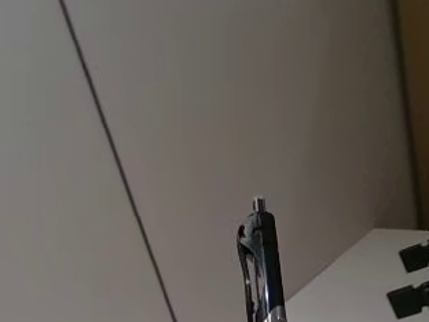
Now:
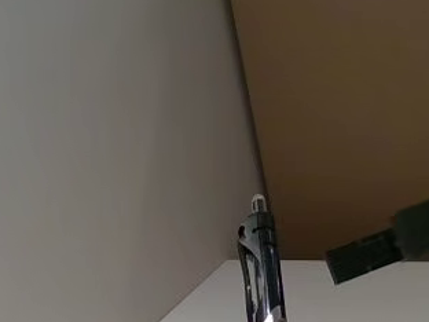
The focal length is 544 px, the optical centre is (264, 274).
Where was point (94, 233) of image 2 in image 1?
[261, 195]
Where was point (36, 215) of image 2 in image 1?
[216, 176]
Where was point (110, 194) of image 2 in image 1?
[276, 161]
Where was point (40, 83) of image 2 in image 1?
[225, 59]
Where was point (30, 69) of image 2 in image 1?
[219, 47]
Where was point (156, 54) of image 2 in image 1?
[321, 30]
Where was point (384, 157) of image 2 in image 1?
out of view
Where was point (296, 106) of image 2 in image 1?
out of view
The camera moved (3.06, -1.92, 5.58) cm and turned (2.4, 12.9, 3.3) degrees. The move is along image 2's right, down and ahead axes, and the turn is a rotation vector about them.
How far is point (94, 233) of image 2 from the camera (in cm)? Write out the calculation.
In image 1: (261, 195)
Lens distortion: small
Corrected for the turn = (261, 195) rotated by (-2.4, -12.9, -3.3) degrees = (133, 220)
Shift in x = 133 − 94 = 39 px
Pixels from centre = 133 − 264 = -131 px
Depth = (focal length × move right − pixels from centre × move ahead) / shift = (544 × 3.06 − (-131) × 5.58) / 39 = (1664.64 − (-730.98)) / 39 = 2395.62 / 39 = 61.4 cm
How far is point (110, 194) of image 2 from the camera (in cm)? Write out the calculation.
In image 1: (276, 161)
Lens distortion: small
Corrected for the turn = (276, 161) rotated by (-2.4, -12.9, -3.3) degrees = (146, 186)
Shift in x = 146 − 110 = 36 px
Pixels from centre = 146 − 264 = -118 px
Depth = (focal length × move right − pixels from centre × move ahead) / shift = (544 × 3.06 − (-118) × 5.58) / 36 = (1664.64 − (-658.44)) / 36 = 2323.08 / 36 = 64.5 cm
